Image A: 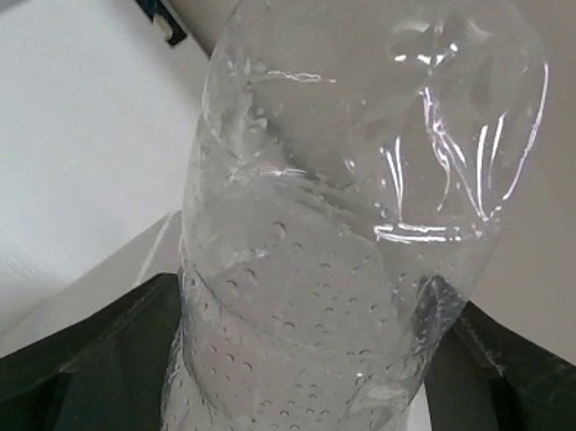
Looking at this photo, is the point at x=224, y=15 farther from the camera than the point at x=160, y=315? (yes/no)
Yes
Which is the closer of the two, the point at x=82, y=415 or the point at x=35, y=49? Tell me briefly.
Closer: the point at x=82, y=415
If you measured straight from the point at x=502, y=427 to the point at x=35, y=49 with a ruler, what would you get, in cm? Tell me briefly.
58.6 cm
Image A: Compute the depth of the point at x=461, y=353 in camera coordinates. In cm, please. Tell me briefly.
It's 10.0 cm away.
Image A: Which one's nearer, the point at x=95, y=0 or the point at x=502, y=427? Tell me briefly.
The point at x=502, y=427 is in front.
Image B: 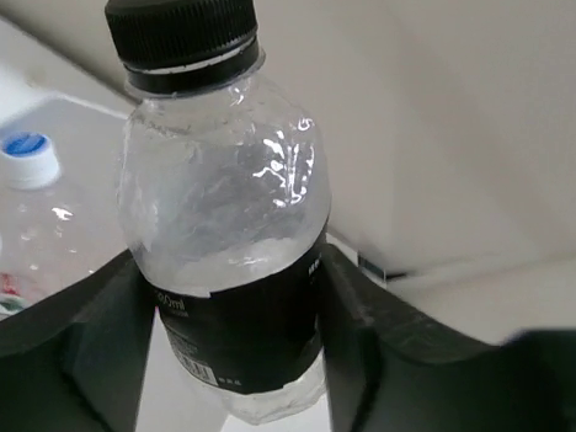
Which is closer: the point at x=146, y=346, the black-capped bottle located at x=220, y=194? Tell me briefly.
That would be the black-capped bottle located at x=220, y=194.
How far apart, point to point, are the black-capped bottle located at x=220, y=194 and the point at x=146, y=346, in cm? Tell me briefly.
About 5.3 cm.
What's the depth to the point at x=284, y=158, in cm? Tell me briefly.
Somewhere near 10.9 cm.
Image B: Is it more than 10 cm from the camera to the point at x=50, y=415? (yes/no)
No
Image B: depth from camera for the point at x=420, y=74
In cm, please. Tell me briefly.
Close to 59.3 cm.
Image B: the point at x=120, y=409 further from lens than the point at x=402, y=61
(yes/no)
No
